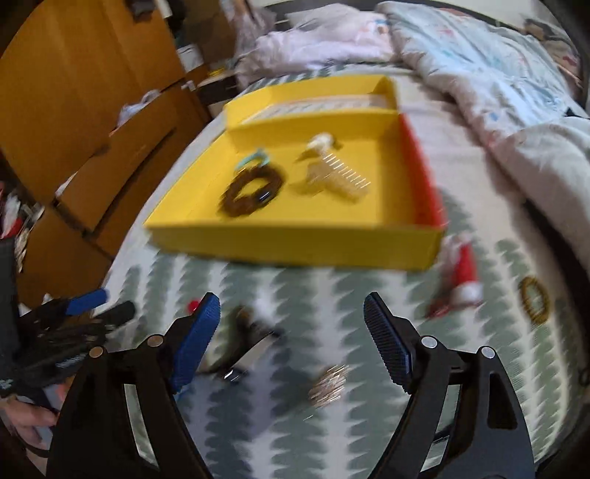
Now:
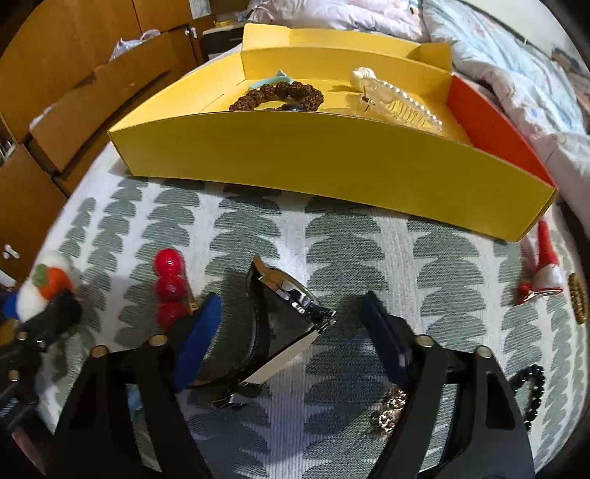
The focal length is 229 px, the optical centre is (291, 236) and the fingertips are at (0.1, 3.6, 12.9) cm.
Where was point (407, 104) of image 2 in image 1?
[342, 174]
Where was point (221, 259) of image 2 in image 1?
[228, 302]
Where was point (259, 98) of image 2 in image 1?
[240, 184]
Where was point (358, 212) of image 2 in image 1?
[303, 266]
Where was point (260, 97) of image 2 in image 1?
[241, 182]
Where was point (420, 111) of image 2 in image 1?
[351, 178]
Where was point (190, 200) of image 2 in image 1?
[206, 267]
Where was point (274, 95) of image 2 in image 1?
[251, 179]
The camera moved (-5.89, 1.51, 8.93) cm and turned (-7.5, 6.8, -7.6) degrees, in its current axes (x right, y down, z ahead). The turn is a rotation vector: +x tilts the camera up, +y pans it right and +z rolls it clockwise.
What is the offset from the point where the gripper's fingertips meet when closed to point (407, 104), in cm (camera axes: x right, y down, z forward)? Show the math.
Match in image 1: (342, 174)
Lens distortion: too large to triangulate
Depth ≈ 15.3 cm
Right of the camera ≈ 9.9 cm
Down from the camera ≈ -11.3 cm
Offset = (right, down, depth) - fingertips = (9.9, -11.3, 15.3) - (0.1, 3.6, 12.9) = (9.8, -14.9, 2.4) cm
Between the fingers? no
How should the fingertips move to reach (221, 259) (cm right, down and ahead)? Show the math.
Match in image 1: (228, 302)
Lens distortion: too large to triangulate
Depth ≈ 13.9 cm
Right of the camera ≈ -4.4 cm
Down from the camera ≈ 1.5 cm
Offset = (right, down, depth) - fingertips = (-4.4, 1.5, 13.9) - (0.1, 3.6, 12.9) = (-4.5, -2.1, 1.0) cm
Between the fingers? no
